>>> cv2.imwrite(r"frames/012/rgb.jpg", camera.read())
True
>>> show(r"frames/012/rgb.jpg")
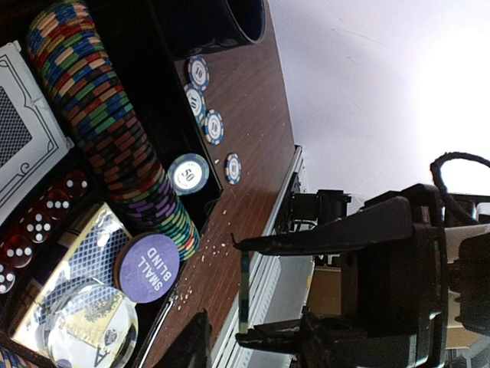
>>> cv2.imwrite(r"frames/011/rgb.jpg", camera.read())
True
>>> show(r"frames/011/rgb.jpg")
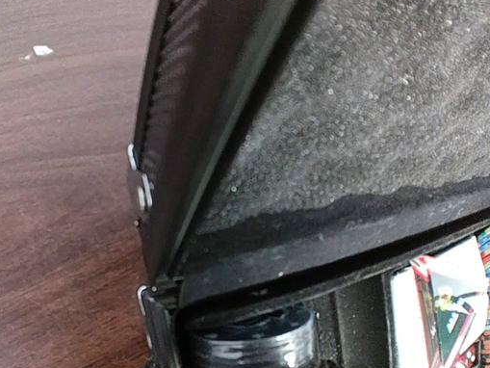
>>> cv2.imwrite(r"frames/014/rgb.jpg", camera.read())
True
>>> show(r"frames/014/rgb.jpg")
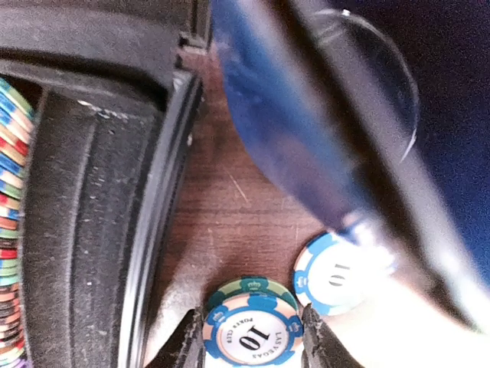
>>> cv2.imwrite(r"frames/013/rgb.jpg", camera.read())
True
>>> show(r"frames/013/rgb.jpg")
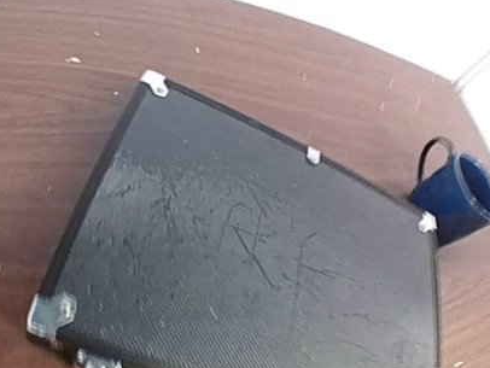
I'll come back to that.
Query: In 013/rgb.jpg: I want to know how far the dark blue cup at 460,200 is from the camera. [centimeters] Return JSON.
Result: {"answer_cm": 39.9}
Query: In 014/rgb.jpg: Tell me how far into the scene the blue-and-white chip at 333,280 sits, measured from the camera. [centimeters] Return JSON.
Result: {"answer_cm": 9.9}
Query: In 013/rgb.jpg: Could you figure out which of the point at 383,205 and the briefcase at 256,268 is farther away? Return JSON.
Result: {"answer": "point at 383,205"}
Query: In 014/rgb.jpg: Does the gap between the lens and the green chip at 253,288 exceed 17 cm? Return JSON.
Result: {"answer": false}
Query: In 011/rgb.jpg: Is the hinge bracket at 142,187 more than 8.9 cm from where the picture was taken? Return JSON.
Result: {"answer": false}
